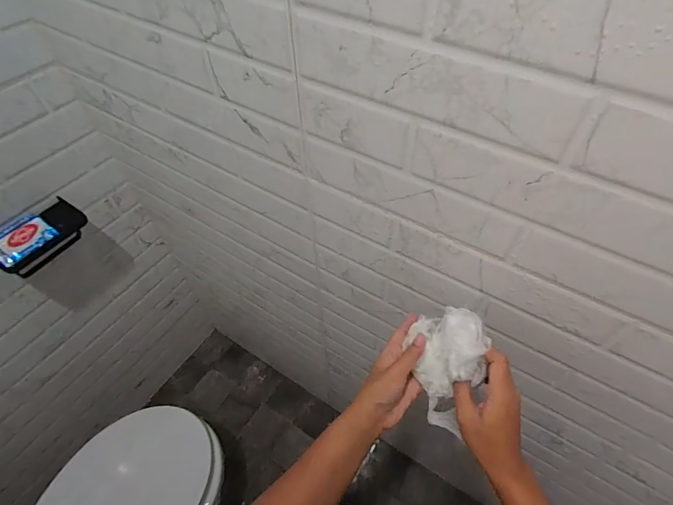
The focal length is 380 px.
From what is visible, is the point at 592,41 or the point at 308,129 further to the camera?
the point at 308,129

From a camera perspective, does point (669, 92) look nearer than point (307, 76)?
Yes

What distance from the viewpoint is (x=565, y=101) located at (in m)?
0.300

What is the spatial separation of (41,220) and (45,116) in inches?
8.30

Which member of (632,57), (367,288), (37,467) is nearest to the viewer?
(632,57)

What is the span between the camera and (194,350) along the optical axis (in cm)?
150.4

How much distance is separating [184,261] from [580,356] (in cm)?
112.0

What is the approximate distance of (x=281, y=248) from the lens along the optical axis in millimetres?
788

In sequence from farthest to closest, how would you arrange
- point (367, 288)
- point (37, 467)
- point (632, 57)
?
point (37, 467) > point (367, 288) > point (632, 57)

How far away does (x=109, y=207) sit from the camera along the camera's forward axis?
983 millimetres

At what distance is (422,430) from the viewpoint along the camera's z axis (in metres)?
1.276

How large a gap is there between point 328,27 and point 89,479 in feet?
3.478

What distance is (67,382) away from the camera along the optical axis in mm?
1074

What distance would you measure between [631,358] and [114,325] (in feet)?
3.976

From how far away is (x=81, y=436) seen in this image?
3.948 feet

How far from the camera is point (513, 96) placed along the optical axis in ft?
1.047

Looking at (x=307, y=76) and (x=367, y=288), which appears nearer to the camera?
(x=307, y=76)

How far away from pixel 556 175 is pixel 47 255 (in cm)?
88.3

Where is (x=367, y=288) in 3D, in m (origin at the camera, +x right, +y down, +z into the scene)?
(0.058, 0.064, 0.687)

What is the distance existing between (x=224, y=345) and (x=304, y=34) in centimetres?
137.1

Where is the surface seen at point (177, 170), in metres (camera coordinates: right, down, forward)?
(-0.321, -0.168, 0.795)

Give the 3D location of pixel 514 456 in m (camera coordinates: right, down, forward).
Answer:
(0.193, 0.220, 0.401)

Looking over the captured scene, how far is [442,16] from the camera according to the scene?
0.310 m
